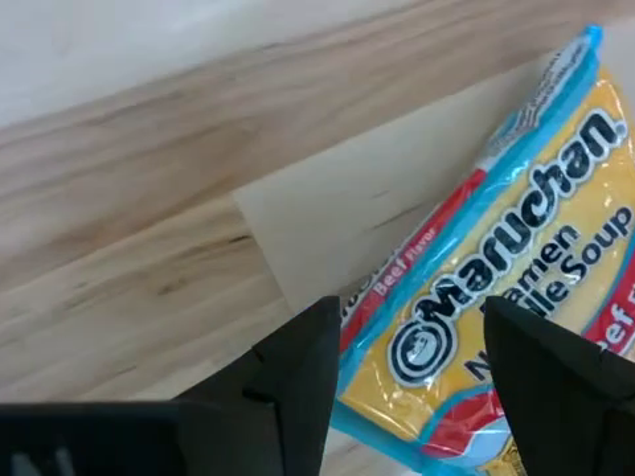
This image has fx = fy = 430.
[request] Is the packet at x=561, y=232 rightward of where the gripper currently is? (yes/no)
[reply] yes
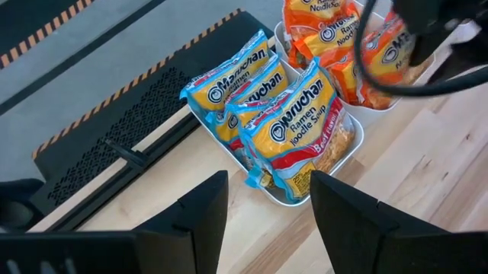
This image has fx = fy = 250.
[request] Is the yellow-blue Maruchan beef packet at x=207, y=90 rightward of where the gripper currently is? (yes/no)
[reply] no
